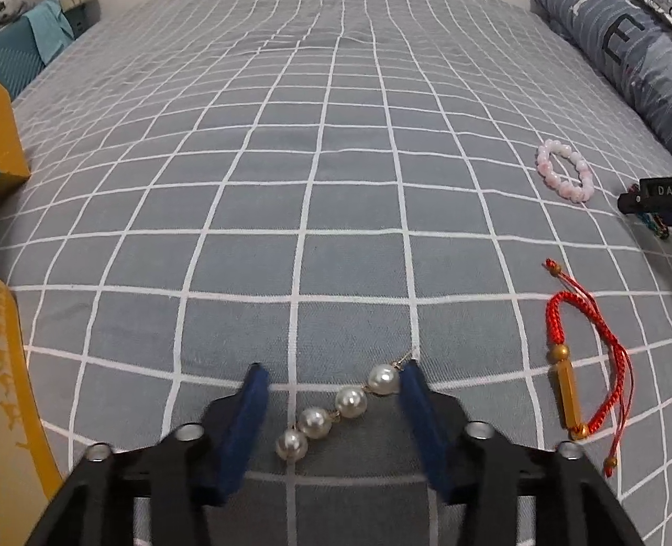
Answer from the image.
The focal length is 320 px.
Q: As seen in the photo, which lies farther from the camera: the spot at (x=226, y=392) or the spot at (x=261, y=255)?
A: spot at (x=261, y=255)
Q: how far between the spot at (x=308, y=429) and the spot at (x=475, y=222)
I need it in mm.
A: 132
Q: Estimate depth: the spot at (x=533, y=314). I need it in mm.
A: 129
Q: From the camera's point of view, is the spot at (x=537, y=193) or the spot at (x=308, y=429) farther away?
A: spot at (x=537, y=193)
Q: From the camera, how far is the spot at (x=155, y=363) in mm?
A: 112
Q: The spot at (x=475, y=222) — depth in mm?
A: 161
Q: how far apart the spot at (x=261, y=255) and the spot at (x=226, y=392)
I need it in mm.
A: 63
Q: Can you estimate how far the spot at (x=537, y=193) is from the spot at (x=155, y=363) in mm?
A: 239
